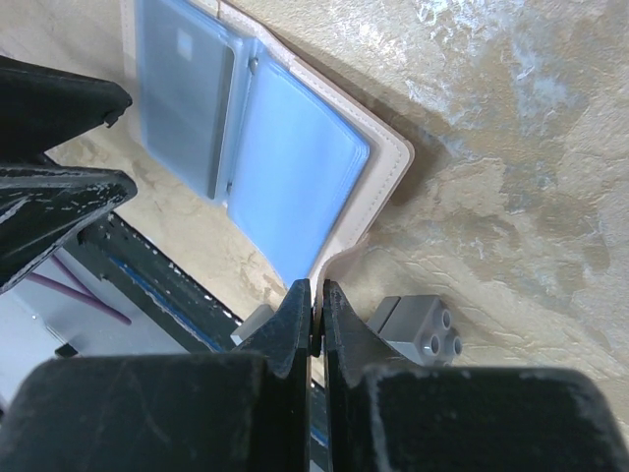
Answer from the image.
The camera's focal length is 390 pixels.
[request] camera distance: the spot at (258,277) less than the spot at (509,80)? Yes or no?
[reply] no
[request] What's the camera depth reading for the spot at (80,156)? No need to be exact.
[reply] The spot at (80,156) sits about 12 in away.
[request] Which of the spot at (530,48) or the spot at (192,280) is the shorter distance from the camera?
[reply] The nearer one is the spot at (530,48).
[request] What's the camera depth reading for the spot at (343,94)? No need to be exact.
[reply] 5 in or so.
[request] Tell me the distance from the viewpoint to the spot at (570,149). No need to be exact.
[reply] It's 5 in away.
[request] how far is the spot at (530,48) from the spot at (343,94) in real life
No need to be exact.
[reply] Estimated: 2 in.
